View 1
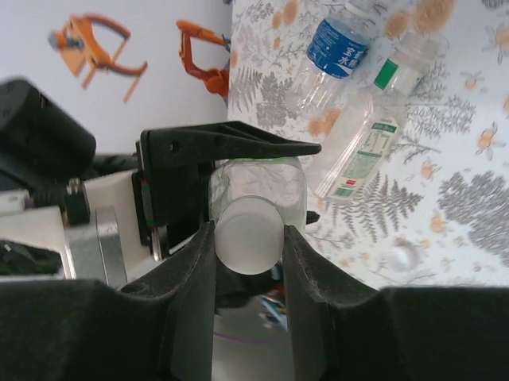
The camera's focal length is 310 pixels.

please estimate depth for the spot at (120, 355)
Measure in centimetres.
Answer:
roughly 4.8 cm
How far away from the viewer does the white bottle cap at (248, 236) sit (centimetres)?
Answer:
roughly 13.6 cm
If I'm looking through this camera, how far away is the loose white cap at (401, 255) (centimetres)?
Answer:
roughly 36.9 cm
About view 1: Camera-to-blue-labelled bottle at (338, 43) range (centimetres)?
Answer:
roughly 36.0 cm
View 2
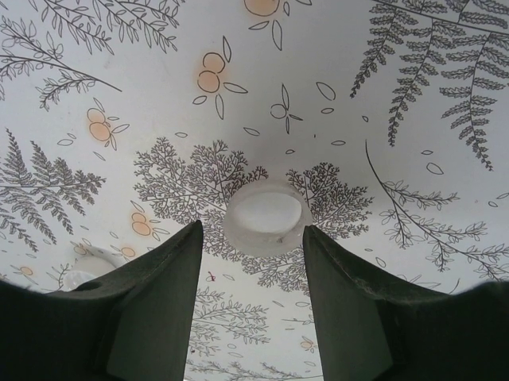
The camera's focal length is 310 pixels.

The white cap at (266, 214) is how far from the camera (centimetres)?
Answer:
roughly 16.0 cm
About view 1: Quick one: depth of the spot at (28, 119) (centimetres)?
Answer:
roughly 19.2 cm
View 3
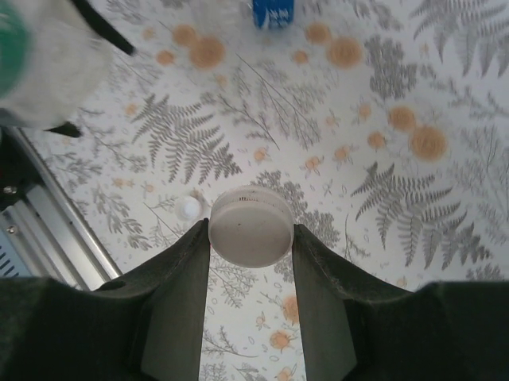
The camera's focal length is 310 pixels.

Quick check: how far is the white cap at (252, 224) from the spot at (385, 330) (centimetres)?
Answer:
roughly 8.7 cm
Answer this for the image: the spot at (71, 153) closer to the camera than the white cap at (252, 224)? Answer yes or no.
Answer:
no
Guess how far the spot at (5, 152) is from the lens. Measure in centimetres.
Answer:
roughly 40.7 cm
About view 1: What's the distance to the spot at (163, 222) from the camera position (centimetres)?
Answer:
roughly 19.8 cm
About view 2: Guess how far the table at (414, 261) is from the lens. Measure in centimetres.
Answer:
roughly 16.5 cm
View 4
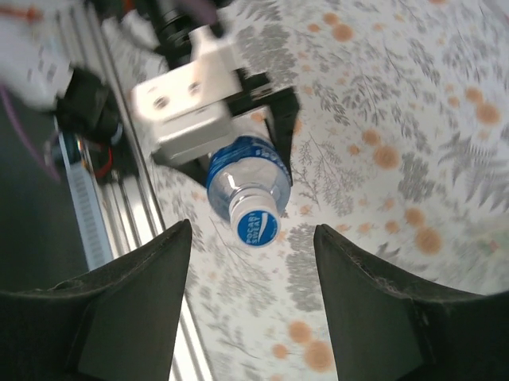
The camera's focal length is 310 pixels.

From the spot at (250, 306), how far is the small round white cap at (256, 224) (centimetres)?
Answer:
roughly 31.6 cm
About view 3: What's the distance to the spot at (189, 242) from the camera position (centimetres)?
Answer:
roughly 11.2 cm
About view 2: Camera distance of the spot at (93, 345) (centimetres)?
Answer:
roughly 5.6 cm
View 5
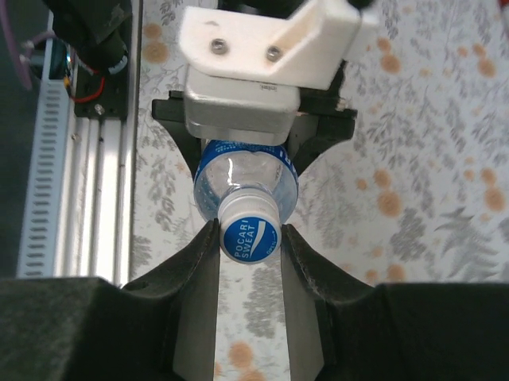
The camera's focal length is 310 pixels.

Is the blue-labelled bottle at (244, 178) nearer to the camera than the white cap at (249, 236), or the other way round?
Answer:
the white cap
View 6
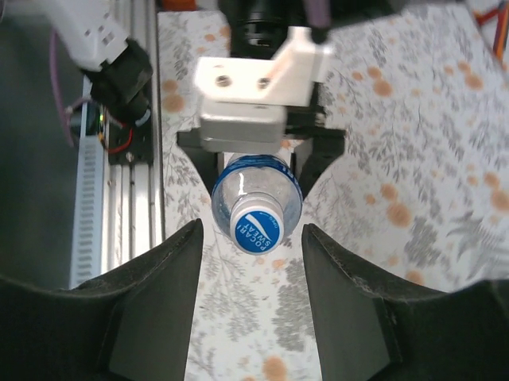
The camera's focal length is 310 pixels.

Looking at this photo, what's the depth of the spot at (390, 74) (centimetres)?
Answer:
roughly 63.3 cm
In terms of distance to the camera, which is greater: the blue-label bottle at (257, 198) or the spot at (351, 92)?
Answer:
the spot at (351, 92)
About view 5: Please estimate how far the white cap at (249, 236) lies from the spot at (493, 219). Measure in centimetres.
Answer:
roughly 54.1 cm
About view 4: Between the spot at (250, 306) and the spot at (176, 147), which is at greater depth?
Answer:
the spot at (250, 306)
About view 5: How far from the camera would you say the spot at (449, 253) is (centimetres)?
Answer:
roughly 48.2 cm
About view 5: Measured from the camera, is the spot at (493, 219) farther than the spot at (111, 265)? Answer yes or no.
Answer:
yes
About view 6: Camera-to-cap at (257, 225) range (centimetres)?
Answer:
roughly 16.7 cm
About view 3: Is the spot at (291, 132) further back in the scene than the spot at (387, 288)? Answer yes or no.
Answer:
yes
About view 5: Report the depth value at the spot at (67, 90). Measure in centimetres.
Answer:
roughly 43.8 cm
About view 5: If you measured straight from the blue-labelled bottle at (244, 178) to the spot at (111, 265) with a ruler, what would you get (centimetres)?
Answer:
roughly 31.1 cm
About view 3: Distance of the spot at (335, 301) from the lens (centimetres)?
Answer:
roughly 7.3 cm
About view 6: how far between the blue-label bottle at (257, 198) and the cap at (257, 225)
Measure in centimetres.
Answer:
roughly 1.8 cm
